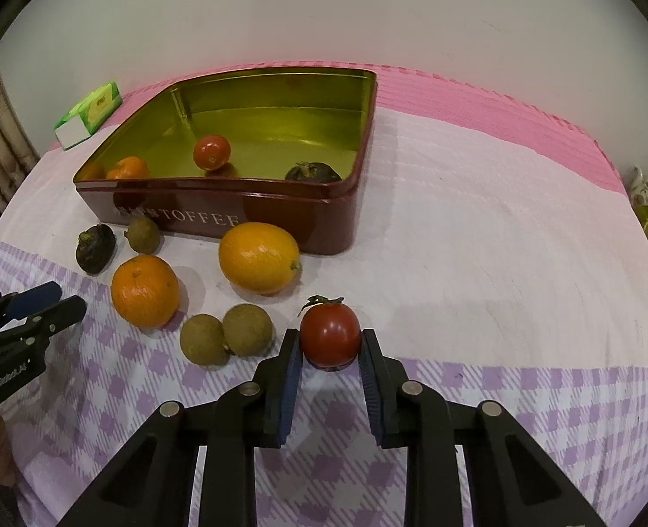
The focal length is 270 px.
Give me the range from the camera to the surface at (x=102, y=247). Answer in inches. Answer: 5.7
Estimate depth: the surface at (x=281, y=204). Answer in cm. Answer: 12.3
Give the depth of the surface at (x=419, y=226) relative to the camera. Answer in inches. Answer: 6.4
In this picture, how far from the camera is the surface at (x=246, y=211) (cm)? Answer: 13.2
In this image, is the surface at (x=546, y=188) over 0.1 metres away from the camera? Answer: Yes.
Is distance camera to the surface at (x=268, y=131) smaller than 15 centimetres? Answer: No.
